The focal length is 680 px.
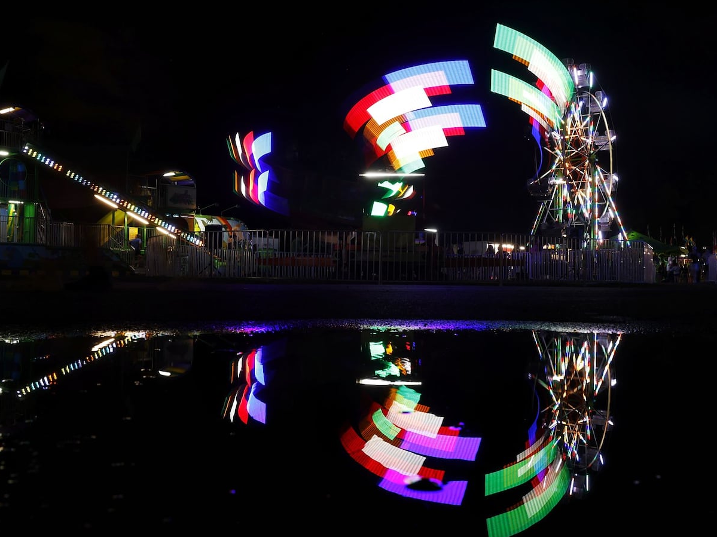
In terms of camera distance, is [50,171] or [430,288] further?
[50,171]

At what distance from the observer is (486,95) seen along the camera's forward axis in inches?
1139

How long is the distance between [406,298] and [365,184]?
21.0m

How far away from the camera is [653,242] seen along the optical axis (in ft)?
137

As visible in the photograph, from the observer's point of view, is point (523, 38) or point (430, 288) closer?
point (430, 288)

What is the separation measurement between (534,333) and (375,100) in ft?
76.1

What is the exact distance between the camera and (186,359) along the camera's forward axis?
13.9 ft

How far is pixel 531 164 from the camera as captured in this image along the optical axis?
41987 millimetres

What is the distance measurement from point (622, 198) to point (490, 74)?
34.8 m

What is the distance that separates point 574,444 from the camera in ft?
7.94

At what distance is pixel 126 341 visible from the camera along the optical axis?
16.5 feet

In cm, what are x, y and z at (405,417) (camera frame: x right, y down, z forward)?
(19, 61, 277)

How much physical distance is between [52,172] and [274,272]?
44.6 ft

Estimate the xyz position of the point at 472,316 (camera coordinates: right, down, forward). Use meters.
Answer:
(1.35, 0.58, 8.14)

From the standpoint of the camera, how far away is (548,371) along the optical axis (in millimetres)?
4075

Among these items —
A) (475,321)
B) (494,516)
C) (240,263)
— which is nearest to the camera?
(494,516)

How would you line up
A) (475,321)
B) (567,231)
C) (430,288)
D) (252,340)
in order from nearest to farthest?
(252,340), (475,321), (430,288), (567,231)

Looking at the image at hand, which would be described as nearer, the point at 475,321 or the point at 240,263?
the point at 475,321

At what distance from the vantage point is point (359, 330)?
637cm

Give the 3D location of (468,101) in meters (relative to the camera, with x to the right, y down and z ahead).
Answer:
(4.68, -7.14, 29.19)

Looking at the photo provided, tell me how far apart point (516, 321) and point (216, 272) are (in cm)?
1559

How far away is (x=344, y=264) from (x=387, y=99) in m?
9.71

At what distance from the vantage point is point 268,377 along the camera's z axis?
3.63 metres
